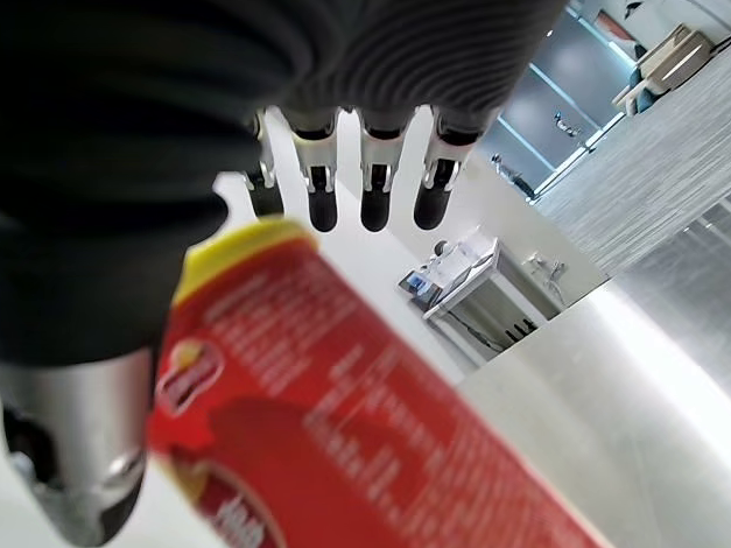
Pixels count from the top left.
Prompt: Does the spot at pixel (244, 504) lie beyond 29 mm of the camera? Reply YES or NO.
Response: YES

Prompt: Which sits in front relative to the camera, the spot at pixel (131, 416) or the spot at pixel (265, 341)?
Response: The spot at pixel (131, 416)

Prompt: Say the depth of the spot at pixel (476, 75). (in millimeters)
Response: About 78 mm

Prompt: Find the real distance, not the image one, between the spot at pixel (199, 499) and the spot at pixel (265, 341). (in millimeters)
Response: About 33 mm

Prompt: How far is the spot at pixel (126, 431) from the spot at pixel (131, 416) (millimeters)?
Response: About 3 mm

